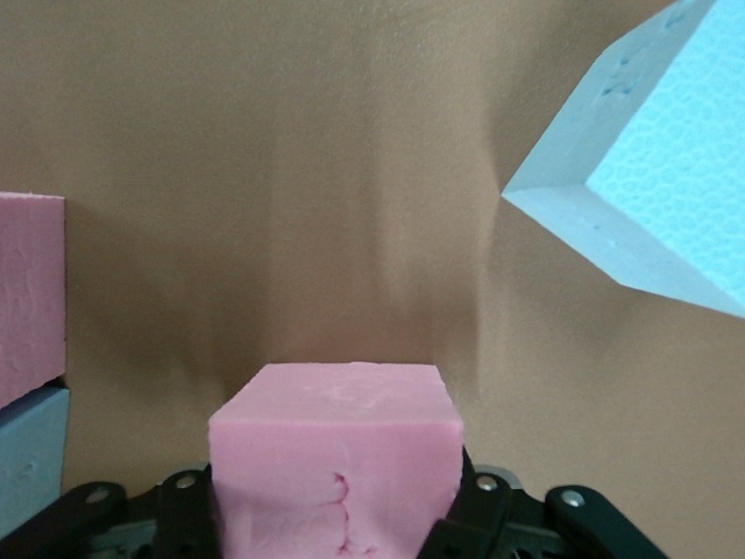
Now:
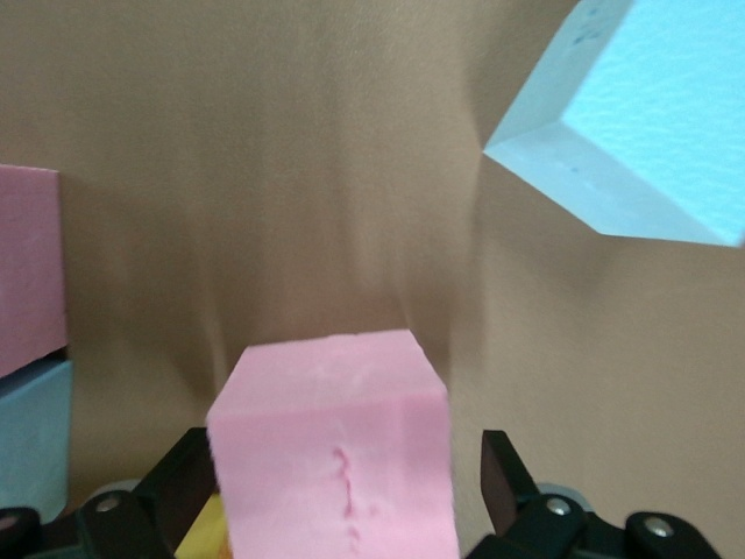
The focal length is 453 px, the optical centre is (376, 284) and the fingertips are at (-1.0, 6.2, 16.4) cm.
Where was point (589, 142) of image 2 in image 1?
[614, 208]
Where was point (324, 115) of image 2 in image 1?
[337, 151]
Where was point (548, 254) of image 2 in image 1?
[565, 302]
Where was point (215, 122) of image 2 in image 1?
[226, 155]
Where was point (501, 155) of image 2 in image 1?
[520, 201]
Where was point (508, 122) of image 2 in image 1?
[529, 168]
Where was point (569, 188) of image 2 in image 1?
[591, 242]
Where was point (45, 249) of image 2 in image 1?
[47, 278]
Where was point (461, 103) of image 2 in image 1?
[481, 144]
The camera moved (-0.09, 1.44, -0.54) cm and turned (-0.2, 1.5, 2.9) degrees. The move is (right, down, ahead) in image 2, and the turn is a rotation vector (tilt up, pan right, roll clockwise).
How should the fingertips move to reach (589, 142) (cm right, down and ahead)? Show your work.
Match in image 1: (614, 208)
Lens distortion: small
Corrected for the turn = (614, 208) rotated by (0.2, -1.5, -2.9) degrees = (595, 196)
Parallax in y = 196 - 142 = 54 px
Pixels from centre = 196 - 284 = -88 px
Depth = (focal length × move down - pixels from centre × move ahead) / parallax = (453 × 1.44 - (-88) × (-0.54)) / 54 = (652.32 - 47.52) / 54 = 604.8 / 54 = 11.2 cm
Right of the camera = (x - centre x) × depth / focal length = (589 - 376) × 11.2 / 453 = 5.3 cm
Down from the camera = (y - centre y) × depth / focal length = (142 - 284) × 11.2 / 453 = -3.5 cm
From the fingertips = (right, down, depth) - fingertips = (5.3, -3.5, 11.2) - (-1.0, 6.2, 16.4) = (6.3, -9.7, -5.2) cm
Between the fingers? no
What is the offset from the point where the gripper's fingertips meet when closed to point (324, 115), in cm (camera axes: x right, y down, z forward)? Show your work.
Match in image 1: (337, 151)
Lens distortion: small
Corrected for the turn = (337, 151) rotated by (0.2, -1.5, -2.9) degrees = (318, 151)
Parallax in y = 151 - 115 = 36 px
Pixels from centre = 151 - 284 = -133 px
Depth = (focal length × move down - pixels from centre × move ahead) / parallax = (453 × 1.44 - (-133) × (-0.54)) / 36 = (652.32 - 71.82) / 36 = 580.5 / 36 = 16.1 cm
Right of the camera = (x - centre x) × depth / focal length = (324 - 376) × 16.1 / 453 = -1.8 cm
Down from the camera = (y - centre y) × depth / focal length = (115 - 284) × 16.1 / 453 = -6.0 cm
From the fingertips = (right, down, depth) - fingertips = (-1.8, -6.0, 16.1) - (-1.0, 6.2, 16.4) = (-0.8, -12.2, -0.3) cm
Between the fingers? no
